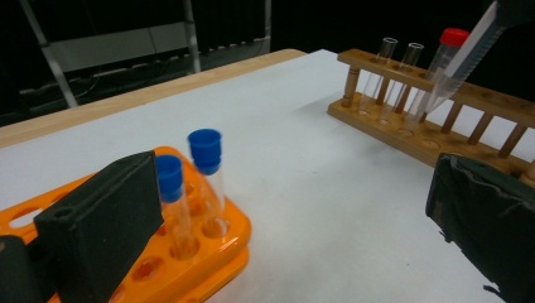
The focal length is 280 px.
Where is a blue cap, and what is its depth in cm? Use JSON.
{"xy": [205, 138], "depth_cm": 13.6}
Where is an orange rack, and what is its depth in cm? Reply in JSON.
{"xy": [164, 279], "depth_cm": 14.9}
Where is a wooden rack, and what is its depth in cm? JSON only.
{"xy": [429, 140], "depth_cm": 31.9}
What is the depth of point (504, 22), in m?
0.18
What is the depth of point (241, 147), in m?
0.32
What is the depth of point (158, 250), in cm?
16.3
